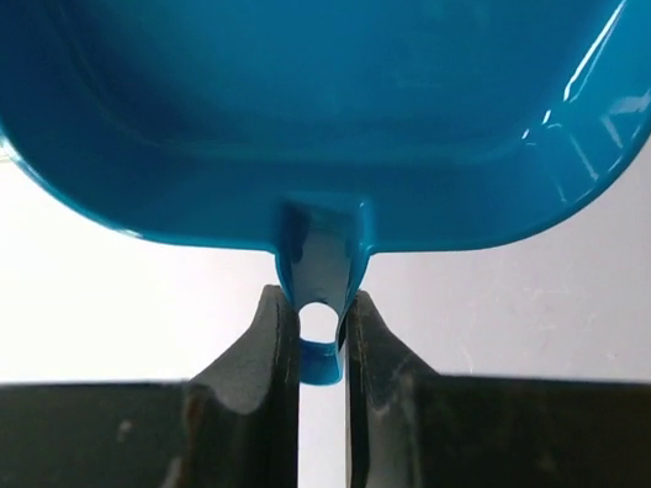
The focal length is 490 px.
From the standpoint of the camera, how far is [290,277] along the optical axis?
118mm

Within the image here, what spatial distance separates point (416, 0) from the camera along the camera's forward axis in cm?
9.5

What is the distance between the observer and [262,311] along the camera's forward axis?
0.112 metres

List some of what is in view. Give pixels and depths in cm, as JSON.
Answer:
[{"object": "blue dustpan", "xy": [334, 83], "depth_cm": 10.7}]

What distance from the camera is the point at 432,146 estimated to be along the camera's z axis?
11.4 centimetres

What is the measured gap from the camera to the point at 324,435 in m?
0.486

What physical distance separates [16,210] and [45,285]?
4.28 inches

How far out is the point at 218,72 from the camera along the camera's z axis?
0.105 m

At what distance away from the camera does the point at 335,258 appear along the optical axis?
12.0 cm

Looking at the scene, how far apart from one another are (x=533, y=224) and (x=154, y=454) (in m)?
0.085

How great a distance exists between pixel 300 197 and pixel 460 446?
0.275ft

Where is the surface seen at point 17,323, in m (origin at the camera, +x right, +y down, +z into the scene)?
(-0.353, 0.091, 0.560)

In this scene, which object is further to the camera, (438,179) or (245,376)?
(438,179)

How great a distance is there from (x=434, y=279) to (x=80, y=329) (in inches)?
15.46

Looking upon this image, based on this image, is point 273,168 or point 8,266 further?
point 8,266

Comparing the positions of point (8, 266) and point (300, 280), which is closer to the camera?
point (300, 280)

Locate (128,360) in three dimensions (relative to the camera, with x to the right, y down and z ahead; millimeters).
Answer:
(-211, 125, 525)

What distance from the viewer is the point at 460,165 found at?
0.111m
